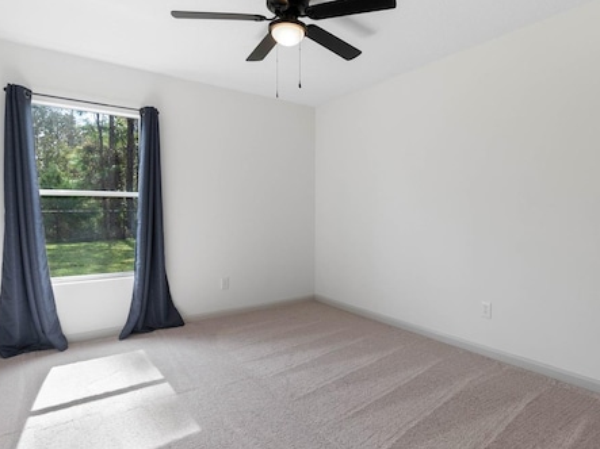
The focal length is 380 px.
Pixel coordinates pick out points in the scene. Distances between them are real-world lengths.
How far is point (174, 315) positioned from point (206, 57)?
2456 millimetres

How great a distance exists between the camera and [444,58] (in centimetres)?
318

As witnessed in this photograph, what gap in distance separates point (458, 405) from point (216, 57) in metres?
3.25

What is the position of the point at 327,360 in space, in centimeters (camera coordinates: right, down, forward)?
(22, 107, 295)

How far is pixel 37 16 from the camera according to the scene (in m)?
2.76

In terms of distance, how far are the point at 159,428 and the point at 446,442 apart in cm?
152

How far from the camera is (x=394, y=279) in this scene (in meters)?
3.74

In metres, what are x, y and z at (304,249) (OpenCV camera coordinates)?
(0.07, 0.32, 4.79)

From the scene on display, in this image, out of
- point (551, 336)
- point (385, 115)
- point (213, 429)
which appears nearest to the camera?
point (213, 429)

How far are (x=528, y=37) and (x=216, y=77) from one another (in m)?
2.80

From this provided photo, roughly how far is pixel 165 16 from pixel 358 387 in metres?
2.87

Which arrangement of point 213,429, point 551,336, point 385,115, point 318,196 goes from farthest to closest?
point 318,196, point 385,115, point 551,336, point 213,429

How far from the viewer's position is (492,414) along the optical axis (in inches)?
83.1

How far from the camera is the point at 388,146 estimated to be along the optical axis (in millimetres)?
3791

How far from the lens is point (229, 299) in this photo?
427 cm

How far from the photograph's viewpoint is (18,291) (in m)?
3.16

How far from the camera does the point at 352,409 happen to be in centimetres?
224

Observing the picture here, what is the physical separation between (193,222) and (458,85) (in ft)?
9.41

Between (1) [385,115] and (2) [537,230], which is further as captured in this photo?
(1) [385,115]

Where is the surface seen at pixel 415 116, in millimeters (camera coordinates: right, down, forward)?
(1104, -1023, 3485)

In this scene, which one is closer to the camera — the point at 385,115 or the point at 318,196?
the point at 385,115

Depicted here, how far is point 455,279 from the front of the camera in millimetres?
3162

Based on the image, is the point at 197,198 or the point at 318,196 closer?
the point at 197,198
